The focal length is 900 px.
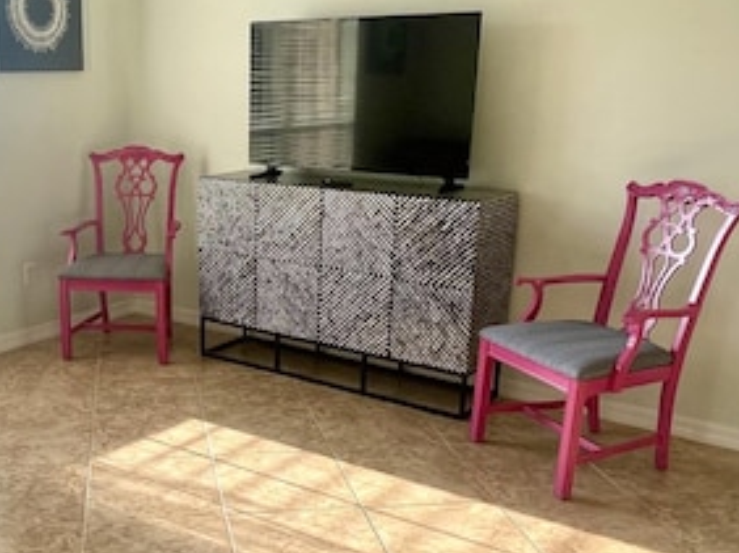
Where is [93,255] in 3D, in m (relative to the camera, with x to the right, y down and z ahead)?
(-1.47, -0.11, 4.61)

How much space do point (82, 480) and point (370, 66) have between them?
2.11 metres

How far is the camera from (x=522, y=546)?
9.04 ft

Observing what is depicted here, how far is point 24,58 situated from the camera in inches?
166

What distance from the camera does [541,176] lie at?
12.6ft

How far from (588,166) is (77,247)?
8.05ft

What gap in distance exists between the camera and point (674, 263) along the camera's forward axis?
11.5ft

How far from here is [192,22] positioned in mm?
4626

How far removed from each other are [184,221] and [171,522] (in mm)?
2441

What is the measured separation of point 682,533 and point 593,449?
42 cm

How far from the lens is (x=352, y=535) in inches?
108

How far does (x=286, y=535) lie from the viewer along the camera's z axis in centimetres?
270

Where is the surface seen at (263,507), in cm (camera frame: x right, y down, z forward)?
(-35, 75, 287)

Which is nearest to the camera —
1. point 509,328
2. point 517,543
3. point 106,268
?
point 517,543

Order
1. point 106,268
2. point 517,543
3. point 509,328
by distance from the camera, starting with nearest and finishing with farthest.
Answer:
point 517,543 → point 509,328 → point 106,268

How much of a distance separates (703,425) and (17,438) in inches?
104

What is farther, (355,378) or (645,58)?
(355,378)

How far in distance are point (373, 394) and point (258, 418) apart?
0.58 meters

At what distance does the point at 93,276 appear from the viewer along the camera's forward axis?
13.4 ft

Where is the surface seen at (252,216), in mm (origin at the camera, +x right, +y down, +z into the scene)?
(-547, -275, 4132)

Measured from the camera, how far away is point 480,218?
361 cm

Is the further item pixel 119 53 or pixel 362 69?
pixel 119 53

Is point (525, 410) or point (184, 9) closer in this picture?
point (525, 410)
